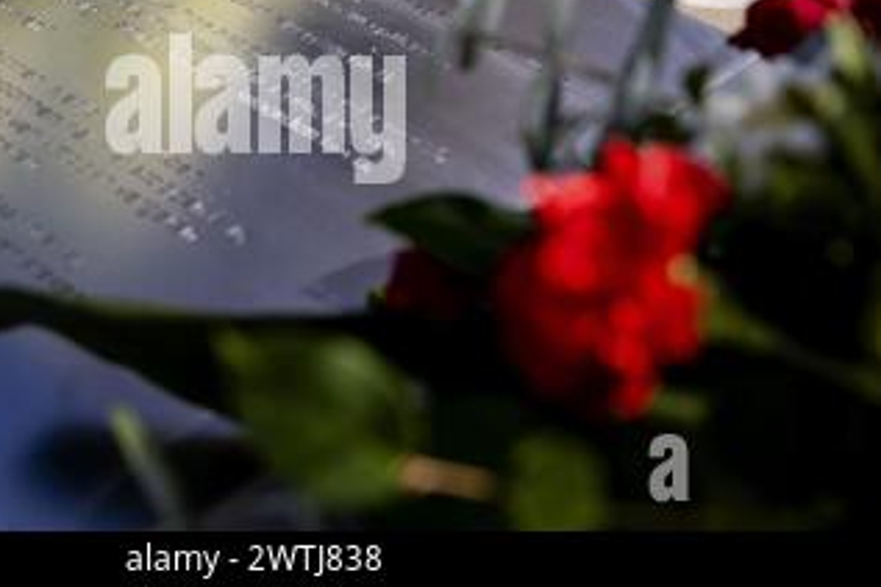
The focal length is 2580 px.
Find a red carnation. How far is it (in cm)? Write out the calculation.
Pixel: (610, 279)
Opposite edges: (562, 401), (660, 146)
Size in the image = √((660 − 562)² + (401 − 146)²) = 273 px
Real size ≈ 7.0 cm
Distance = focal length × real size ÷ size in the image = 2580 × 7.0 ÷ 273 = 66.2 cm
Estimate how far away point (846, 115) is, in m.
0.68
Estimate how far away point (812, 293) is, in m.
0.72
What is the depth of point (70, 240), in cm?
98.0
